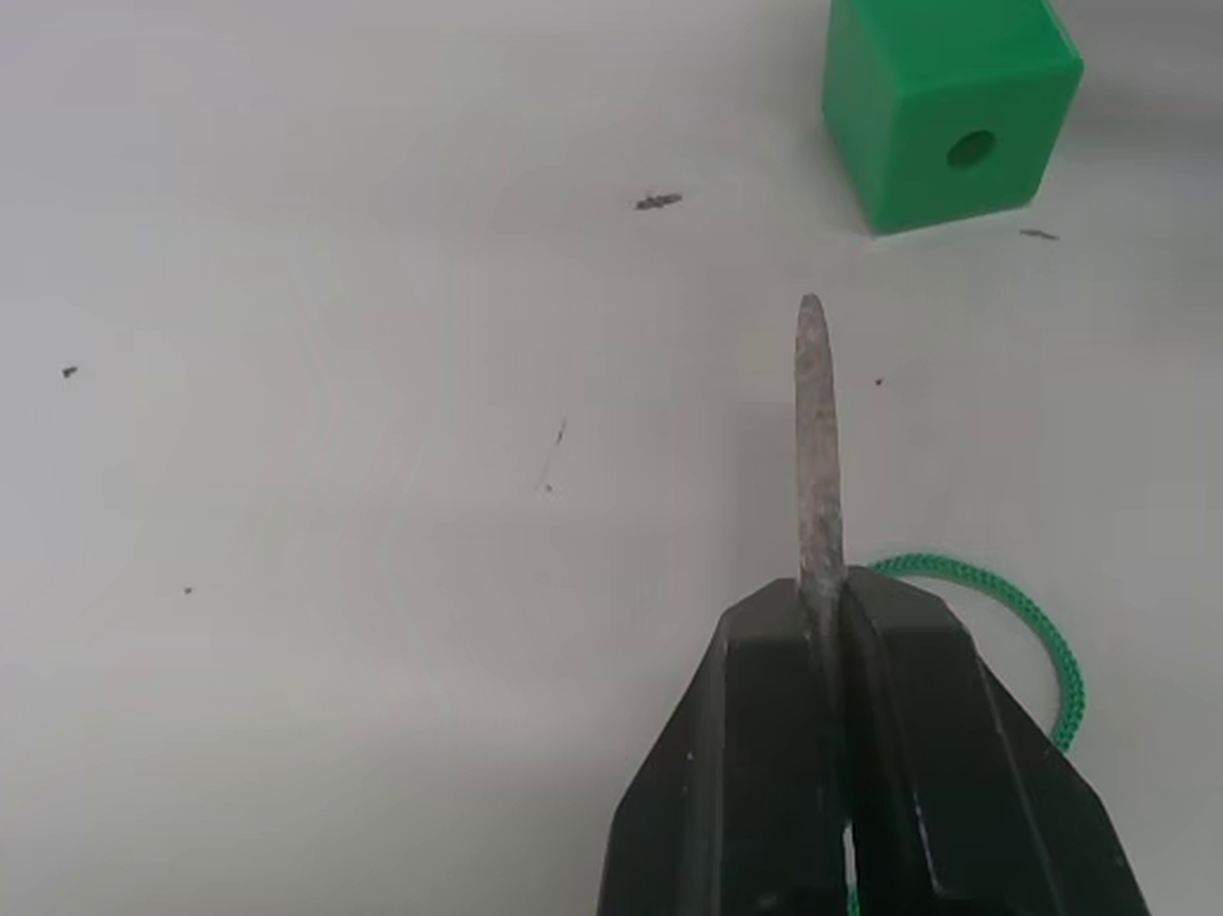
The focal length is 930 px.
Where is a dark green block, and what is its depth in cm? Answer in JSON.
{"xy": [950, 93], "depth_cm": 13.6}
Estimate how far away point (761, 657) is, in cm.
7.5
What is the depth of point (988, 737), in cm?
6.7
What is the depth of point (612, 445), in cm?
14.2
